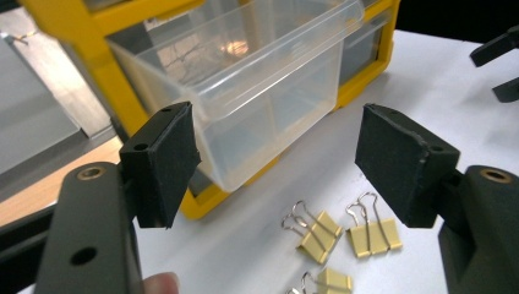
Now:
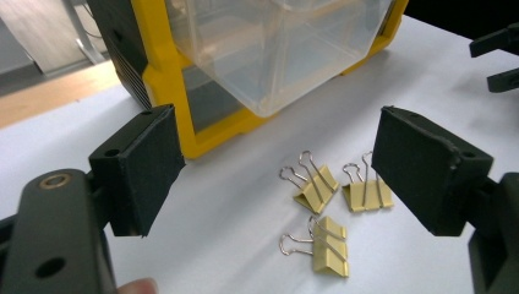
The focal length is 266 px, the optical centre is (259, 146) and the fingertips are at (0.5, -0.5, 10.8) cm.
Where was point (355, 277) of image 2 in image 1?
out of view
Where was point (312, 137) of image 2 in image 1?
[313, 179]
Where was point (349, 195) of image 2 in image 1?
[352, 240]
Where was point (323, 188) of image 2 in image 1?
[324, 235]
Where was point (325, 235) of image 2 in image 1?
[325, 290]
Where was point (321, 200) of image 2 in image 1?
[323, 248]
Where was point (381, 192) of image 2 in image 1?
[386, 234]
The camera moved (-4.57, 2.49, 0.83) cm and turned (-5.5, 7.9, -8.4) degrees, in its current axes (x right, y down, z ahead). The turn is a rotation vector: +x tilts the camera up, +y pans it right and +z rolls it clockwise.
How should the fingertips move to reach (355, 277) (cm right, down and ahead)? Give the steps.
Same point in image 1: out of view, so can't triangulate
Depth ≈ 21.2 cm
Right of the camera = (x − centre x) × depth / focal length = (355 − 259) × 21.2 / 266 = 7.7 cm
Down from the camera = (y − centre y) × depth / focal length = (277 − 146) × 21.2 / 266 = 10.4 cm
Offset = (right, down, depth) − fingertips = (7.7, 10.4, 21.2) − (0.5, -0.5, 10.8) = (7.2, 10.9, 10.4) cm
Between the fingers? no
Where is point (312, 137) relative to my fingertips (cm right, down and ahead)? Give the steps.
Same point in image 1: (313, 179)
Lens distortion: small
With the camera's turn undone = (313, 179) rotated by (5.5, -7.9, 8.4) degrees = (272, 158)
Shift in x = 272 − 312 = -40 px
Pixels from centre = 272 − 259 = 13 px
Depth = (focal length × move right − pixels from centre × move ahead) / shift = (266 × (-4.57) − 13 × 0.83) / (-40) = (-1215.62 − 10.79) / (-40) = -1226.41 / (-40) = 30.7 cm
Right of the camera = (x − centre x) × depth / focal length = (312 − 259) × 30.7 / 266 = 6.1 cm
Down from the camera = (y − centre y) × depth / focal length = (137 − 146) × 30.7 / 266 = -1.0 cm
Offset = (right, down, depth) − fingertips = (6.1, -1.0, 30.7) − (0.5, -0.5, 10.8) = (5.6, -0.5, 19.9) cm
Between the fingers? no
